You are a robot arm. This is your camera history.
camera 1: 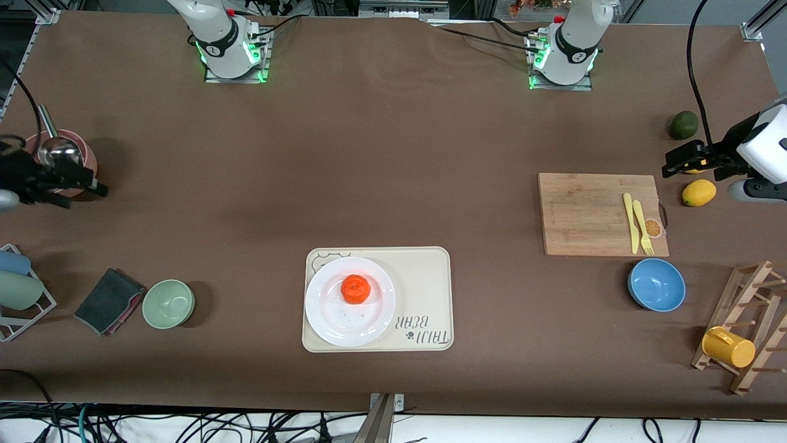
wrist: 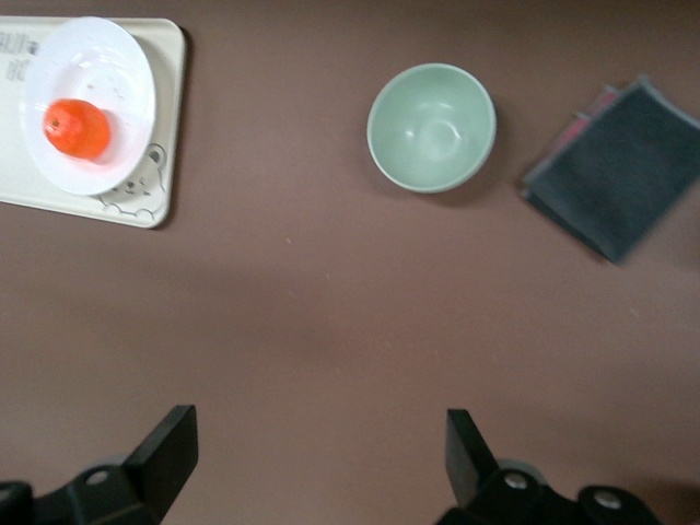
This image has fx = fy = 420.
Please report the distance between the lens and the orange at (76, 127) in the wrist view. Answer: About 52.0 centimetres.
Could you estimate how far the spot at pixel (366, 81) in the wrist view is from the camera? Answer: About 46.7 centimetres.
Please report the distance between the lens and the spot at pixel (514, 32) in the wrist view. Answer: About 42.1 centimetres.
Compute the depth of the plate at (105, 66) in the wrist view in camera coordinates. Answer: About 57.2 centimetres.
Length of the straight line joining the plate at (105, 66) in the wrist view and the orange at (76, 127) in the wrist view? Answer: About 11.3 centimetres.
